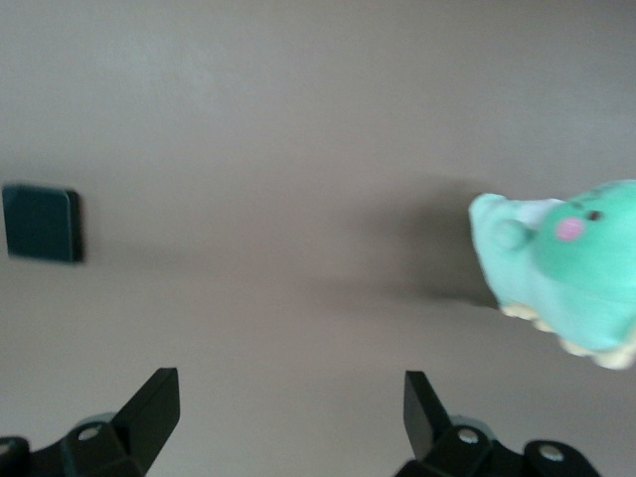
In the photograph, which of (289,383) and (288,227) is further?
(289,383)

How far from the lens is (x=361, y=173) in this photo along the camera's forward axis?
1.323 feet

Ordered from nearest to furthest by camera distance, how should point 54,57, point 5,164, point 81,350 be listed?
point 54,57
point 5,164
point 81,350

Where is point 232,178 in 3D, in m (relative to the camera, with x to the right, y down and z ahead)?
(-0.094, -0.065, 0.408)

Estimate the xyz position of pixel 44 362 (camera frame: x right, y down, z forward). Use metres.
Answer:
(-0.342, 0.151, 0.471)

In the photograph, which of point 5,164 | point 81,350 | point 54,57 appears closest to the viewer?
point 54,57

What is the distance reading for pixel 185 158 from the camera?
1.325ft

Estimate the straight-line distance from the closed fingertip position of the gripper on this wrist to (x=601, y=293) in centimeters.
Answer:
21.7

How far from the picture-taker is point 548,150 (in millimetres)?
393

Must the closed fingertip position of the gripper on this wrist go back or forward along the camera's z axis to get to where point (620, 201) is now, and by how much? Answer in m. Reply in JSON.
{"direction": "forward", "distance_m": 0.090}

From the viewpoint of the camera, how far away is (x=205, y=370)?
0.469 metres

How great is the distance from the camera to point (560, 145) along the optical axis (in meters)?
0.391

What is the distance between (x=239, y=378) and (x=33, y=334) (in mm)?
256

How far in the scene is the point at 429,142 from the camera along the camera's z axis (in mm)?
394

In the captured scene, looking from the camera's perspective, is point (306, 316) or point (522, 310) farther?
point (306, 316)

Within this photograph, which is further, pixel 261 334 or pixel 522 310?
pixel 261 334

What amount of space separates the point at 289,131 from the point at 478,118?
0.629ft

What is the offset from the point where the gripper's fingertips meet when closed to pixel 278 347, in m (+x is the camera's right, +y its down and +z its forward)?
(-0.039, 0.068, 0.295)

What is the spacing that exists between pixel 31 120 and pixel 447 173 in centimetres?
43.8

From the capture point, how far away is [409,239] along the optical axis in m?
0.420

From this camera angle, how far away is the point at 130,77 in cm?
38.4

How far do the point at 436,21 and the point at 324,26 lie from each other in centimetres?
10.8

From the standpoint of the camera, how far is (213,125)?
39.4 centimetres

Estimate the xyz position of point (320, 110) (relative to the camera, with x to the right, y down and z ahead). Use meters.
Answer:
(0.000, -0.131, 0.388)

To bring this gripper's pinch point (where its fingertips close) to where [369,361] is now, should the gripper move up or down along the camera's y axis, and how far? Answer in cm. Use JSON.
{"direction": "down", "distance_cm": 8.5}

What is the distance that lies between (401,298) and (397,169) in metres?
0.146

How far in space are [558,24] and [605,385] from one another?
0.411m
